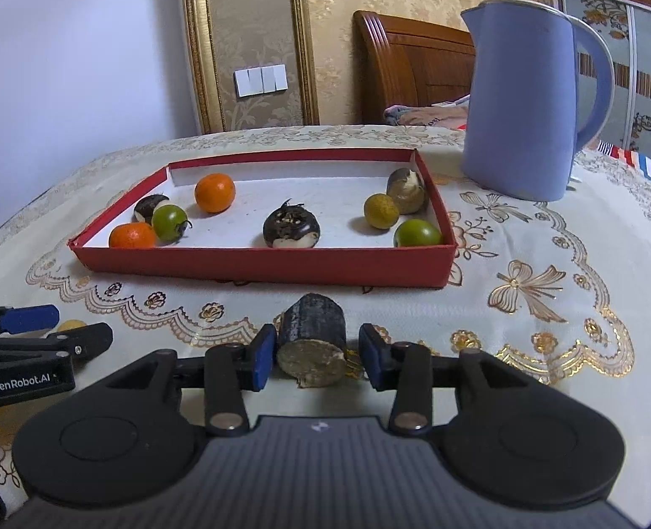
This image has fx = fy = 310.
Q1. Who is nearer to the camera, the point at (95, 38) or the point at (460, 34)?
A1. the point at (95, 38)

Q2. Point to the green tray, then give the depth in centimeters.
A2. There isn't a green tray in this view.

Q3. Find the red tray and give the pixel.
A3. (260, 268)

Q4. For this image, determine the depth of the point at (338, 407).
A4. ~13.8 centimeters

